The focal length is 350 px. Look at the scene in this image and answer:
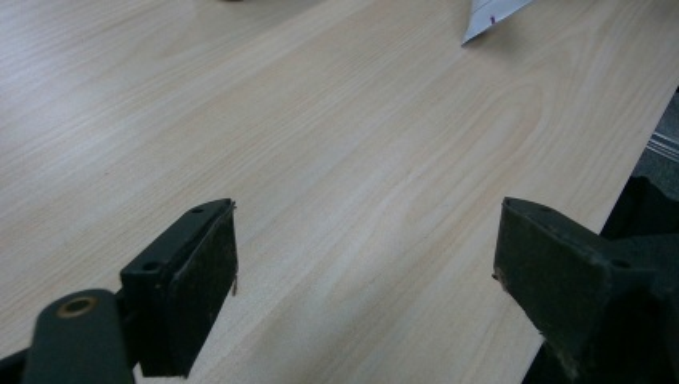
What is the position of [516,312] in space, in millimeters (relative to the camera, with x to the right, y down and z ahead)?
(68, 46, 132)

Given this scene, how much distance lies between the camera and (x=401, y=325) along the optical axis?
129 millimetres

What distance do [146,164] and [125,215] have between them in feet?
0.09

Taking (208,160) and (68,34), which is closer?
(208,160)

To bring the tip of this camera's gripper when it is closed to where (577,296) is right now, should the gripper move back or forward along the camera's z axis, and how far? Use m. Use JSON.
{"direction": "back", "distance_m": 0.045}

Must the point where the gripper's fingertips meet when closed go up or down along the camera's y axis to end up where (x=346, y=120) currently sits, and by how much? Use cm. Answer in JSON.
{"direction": "up", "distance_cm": 4.5}

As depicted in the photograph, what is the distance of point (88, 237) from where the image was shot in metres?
0.14

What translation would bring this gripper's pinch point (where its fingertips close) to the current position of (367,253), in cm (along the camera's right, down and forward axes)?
(0.2, 1.8, 3.0)

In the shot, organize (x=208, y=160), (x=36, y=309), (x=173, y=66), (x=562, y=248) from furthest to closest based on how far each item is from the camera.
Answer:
(x=173, y=66)
(x=208, y=160)
(x=36, y=309)
(x=562, y=248)

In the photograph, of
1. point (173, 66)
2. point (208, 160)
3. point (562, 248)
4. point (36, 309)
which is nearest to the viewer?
point (562, 248)

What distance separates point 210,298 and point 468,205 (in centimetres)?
11.9

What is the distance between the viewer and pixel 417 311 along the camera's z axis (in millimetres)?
132

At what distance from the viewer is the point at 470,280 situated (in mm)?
139

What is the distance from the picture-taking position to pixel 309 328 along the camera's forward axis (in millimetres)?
127

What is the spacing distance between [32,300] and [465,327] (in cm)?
16.2

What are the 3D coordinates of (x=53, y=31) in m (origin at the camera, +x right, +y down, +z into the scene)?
(-0.183, -0.103, 0.221)

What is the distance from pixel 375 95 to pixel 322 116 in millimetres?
34

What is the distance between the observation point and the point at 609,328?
63 mm

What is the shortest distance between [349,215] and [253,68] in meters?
0.11

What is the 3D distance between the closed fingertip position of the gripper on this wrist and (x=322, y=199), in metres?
0.05

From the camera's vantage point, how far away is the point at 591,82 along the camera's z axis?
0.21 metres

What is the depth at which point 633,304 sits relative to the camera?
0.201 ft

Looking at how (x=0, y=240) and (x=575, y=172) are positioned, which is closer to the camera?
(x=0, y=240)

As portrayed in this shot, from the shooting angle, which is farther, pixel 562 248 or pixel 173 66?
pixel 173 66

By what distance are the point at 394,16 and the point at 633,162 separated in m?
0.17

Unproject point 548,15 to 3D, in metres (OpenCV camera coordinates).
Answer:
(0.151, -0.128, 0.250)

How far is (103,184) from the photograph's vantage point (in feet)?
0.52
